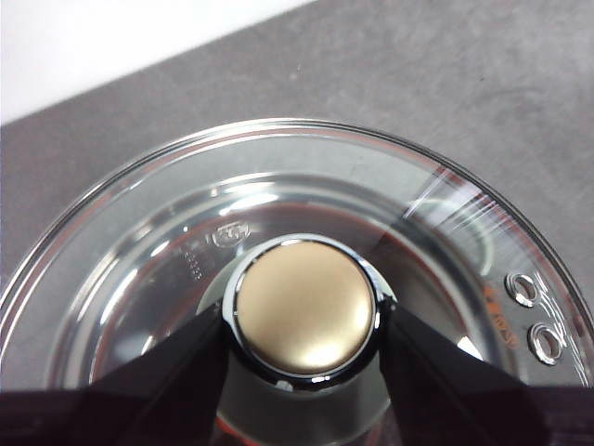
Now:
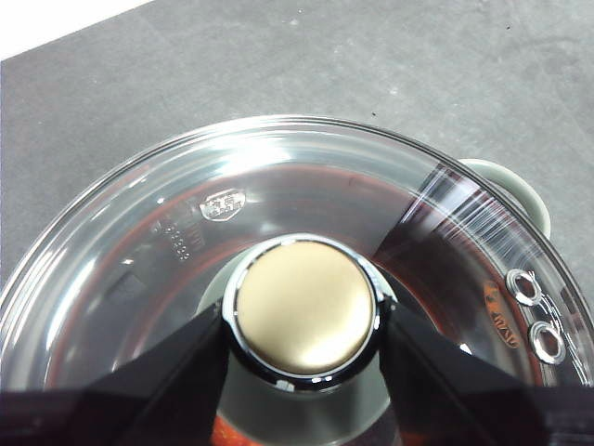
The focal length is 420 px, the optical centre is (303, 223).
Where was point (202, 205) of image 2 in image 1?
[214, 235]
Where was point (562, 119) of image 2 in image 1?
[527, 160]
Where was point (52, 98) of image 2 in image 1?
[84, 142]
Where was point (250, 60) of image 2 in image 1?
[255, 109]
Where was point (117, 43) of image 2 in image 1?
[140, 94]
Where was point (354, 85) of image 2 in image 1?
hidden
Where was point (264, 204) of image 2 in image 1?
[265, 234]
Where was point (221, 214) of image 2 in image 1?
[228, 241]
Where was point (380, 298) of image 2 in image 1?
moved
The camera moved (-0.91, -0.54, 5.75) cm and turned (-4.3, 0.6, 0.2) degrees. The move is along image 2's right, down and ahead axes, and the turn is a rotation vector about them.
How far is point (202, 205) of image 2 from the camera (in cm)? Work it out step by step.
Match in image 1: (214, 235)
Lens distortion: small
With the camera's turn undone = (214, 235) rotated by (4.3, -0.6, -0.2) degrees = (209, 204)
Shift in x = 209 - 202 = 7 px, too small to triangulate
Depth by eye ≈ 18.4 cm
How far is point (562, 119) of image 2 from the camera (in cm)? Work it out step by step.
Match in image 1: (527, 160)
Lens distortion: small
With the camera's turn undone = (527, 160) rotated by (4.3, -0.6, -0.2) degrees = (524, 127)
Shift in x = 524 - 562 = -38 px
Pixels from centre = 524 - 303 = 221 px
Depth = (focal length * move right - pixels from centre * move ahead) / shift = (420 * (-0.91) - 221 * 5.75) / (-38) = (-382.2 - 1270.75) / (-38) = -1652.95 / (-38) = 43.5 cm
